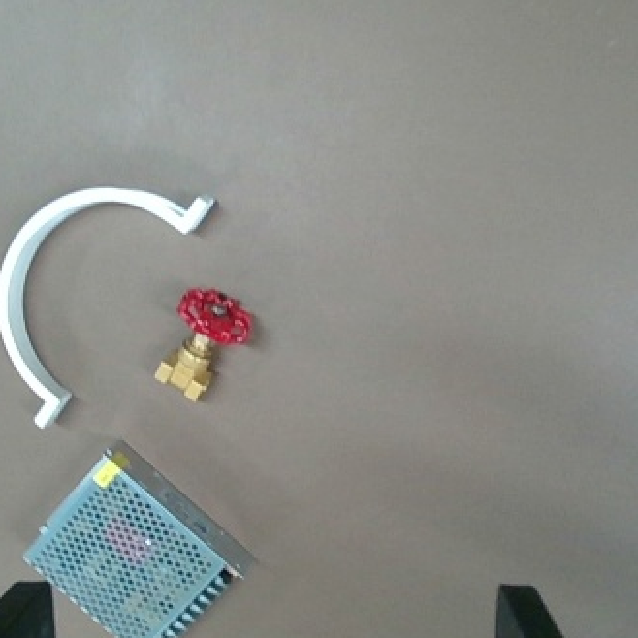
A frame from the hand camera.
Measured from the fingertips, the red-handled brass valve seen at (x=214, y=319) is three hundred forty-two millimetres away.
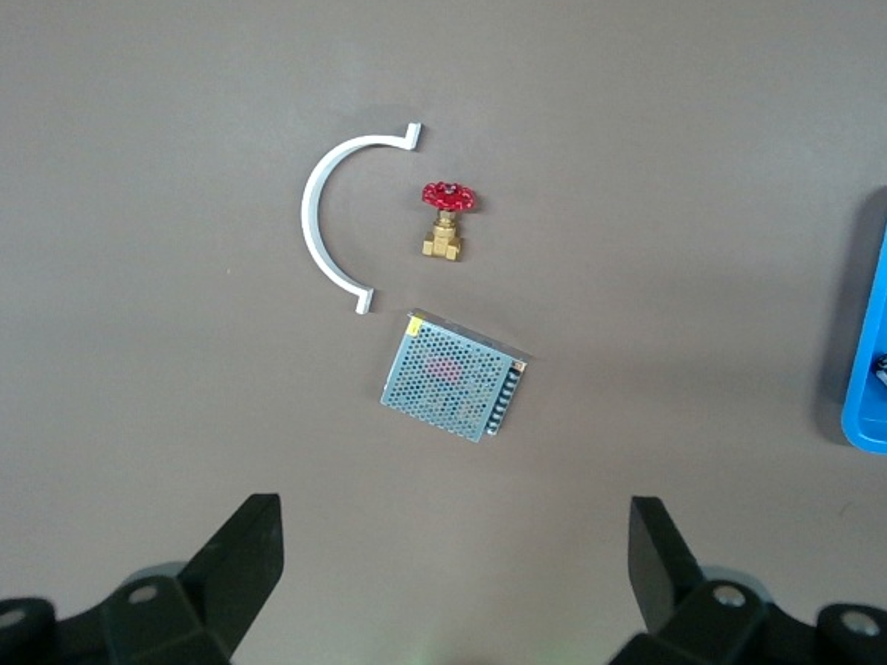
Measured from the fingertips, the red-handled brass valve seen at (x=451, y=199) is four hundred thirty millimetres away.
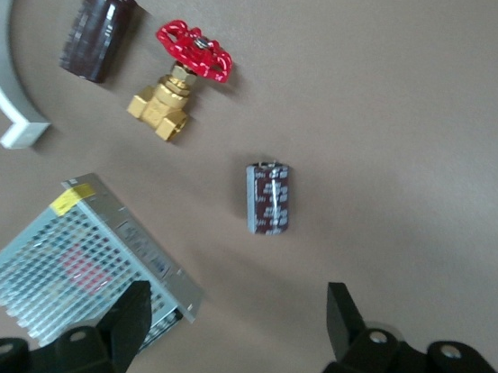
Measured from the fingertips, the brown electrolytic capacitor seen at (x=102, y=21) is one hundred ninety-six millimetres away.
